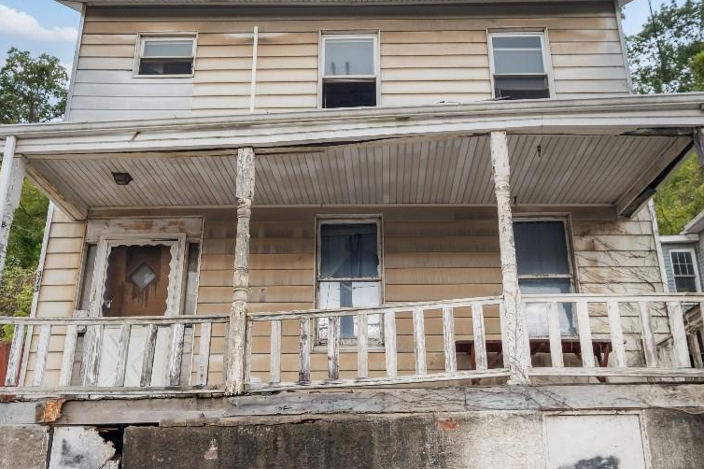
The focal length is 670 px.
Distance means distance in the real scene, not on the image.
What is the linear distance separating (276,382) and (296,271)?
2885mm

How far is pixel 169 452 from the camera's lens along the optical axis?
5.88 m

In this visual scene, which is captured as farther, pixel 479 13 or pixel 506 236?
pixel 479 13

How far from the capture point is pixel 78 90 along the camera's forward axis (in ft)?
32.4

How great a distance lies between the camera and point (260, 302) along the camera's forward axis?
8.85 m

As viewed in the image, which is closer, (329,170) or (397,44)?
(329,170)

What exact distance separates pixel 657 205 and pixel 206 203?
2078 cm

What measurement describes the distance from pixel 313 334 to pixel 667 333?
4.56 m

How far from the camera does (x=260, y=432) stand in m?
5.82

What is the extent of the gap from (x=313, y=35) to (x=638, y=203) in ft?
17.3

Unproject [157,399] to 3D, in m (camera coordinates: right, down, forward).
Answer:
(-1.77, 1.50, 6.18)

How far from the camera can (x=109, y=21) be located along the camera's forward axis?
33.7 feet

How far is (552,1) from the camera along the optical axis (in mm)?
10068

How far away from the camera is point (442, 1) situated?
1001cm

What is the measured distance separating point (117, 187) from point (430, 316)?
14.3 feet

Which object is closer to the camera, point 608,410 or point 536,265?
point 608,410

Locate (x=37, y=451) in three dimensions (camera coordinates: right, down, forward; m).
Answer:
(-2.83, 1.96, 6.17)

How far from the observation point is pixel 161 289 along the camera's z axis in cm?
911

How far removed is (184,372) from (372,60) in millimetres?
5223

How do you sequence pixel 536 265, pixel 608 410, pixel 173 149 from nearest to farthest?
pixel 608 410 < pixel 173 149 < pixel 536 265

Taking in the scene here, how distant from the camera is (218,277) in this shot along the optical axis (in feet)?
29.4

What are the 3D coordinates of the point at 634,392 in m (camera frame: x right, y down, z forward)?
(2.43, 1.36, 5.70)

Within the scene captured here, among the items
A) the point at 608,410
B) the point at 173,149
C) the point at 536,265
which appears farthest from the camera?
the point at 536,265
